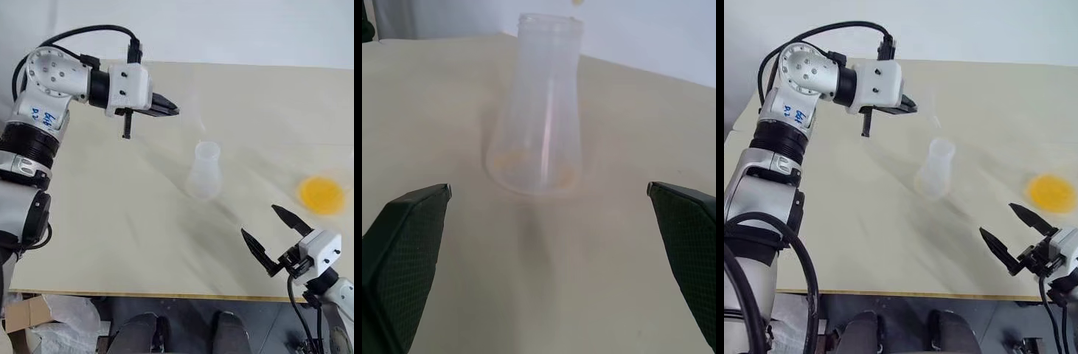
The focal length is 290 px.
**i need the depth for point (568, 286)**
17.2cm

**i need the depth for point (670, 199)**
8.8cm

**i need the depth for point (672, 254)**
8.7cm

